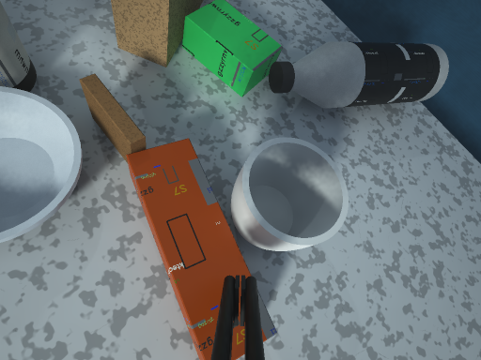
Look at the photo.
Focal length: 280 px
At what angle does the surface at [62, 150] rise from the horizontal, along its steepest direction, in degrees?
44°
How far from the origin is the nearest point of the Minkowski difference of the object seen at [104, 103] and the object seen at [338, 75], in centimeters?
14 centimeters
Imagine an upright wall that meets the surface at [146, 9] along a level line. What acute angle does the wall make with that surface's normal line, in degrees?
90°
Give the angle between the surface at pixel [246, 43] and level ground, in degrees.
0°
